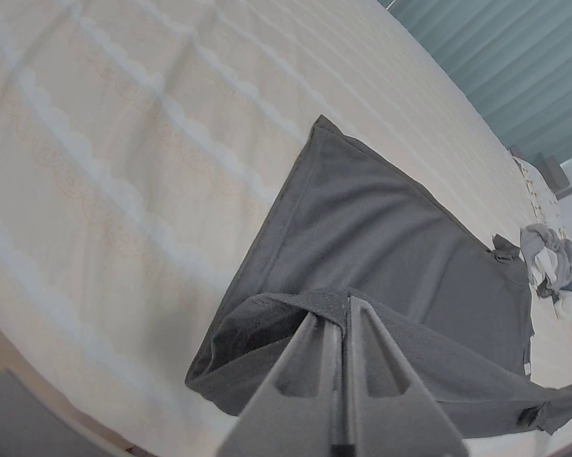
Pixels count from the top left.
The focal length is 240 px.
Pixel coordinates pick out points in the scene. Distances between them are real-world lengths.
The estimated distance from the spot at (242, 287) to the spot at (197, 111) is 0.145 meters.
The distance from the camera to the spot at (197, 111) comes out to 0.187 meters.
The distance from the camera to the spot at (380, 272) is 0.220 meters.
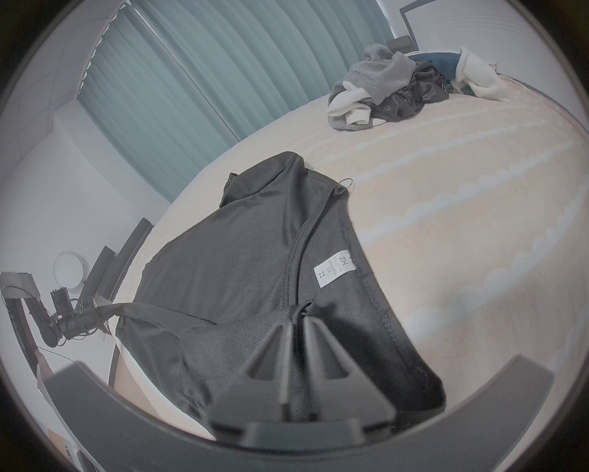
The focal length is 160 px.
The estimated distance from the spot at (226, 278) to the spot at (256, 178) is 0.167 meters.
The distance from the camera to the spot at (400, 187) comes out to 0.133 meters.
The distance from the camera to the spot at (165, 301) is 0.219 meters.
